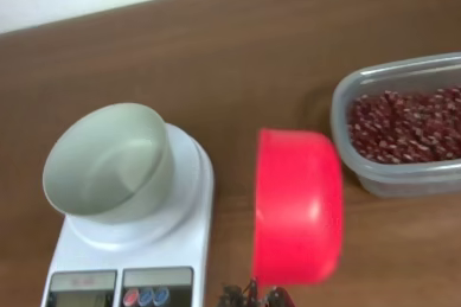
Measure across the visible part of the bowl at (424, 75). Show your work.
Physical size: about 12.2 cm
Edges: (433, 55), (453, 191)
Apparent size = sqrt((453 - 433)^2 + (191 - 55)^2) = 137 px
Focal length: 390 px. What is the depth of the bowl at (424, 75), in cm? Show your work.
Depth = focal length * physical size / apparent size = 390 * 12.2 / 137 = 34.7 cm
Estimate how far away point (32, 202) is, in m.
0.445
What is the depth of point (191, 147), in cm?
38.9
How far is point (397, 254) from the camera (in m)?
0.329
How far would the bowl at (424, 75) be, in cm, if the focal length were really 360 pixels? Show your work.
Depth = focal length * physical size / apparent size = 360 * 12.2 / 137 = 32.1 cm
